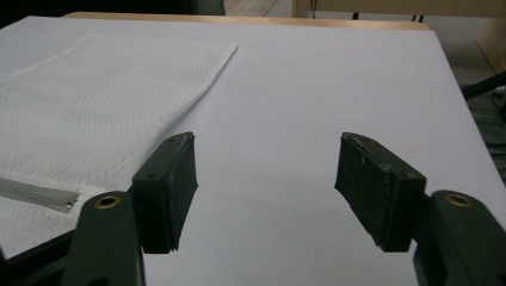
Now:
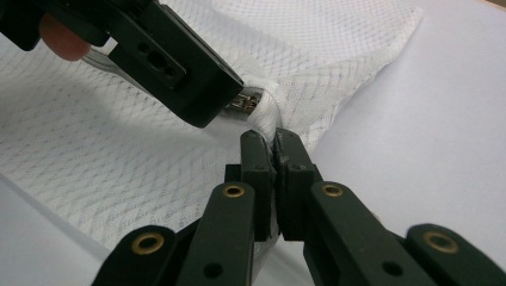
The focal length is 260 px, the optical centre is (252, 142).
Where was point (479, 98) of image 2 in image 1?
[241, 103]
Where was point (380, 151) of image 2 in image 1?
hidden
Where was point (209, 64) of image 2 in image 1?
moved
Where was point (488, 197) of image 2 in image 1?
[223, 172]
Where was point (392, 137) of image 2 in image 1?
hidden
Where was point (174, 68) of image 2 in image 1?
moved
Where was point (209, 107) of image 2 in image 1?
moved
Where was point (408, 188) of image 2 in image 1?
hidden
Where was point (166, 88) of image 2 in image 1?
moved
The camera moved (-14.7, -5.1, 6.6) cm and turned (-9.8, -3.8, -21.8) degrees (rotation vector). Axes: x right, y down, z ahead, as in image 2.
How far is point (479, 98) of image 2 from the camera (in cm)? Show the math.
Match in image 1: (241, 103)
Lens distortion: small
With the camera's turn undone = (241, 103) rotated by (9.8, 3.8, 21.8) degrees = (282, 59)
Shift in x = 282 - 479 = -197 px
Pixels from centre = 282 - 252 = 30 px
Depth = (focal length × move right - pixels from centre × move ahead) / shift = (260 × (-14.7) - 30 × 6.6) / (-197) = (-3822 - 198) / (-197) = -4020 / (-197) = 20.4 cm
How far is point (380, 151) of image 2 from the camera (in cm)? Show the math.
Match in image 1: hidden, so can't triangulate
Estimated depth ≈ 16.1 cm
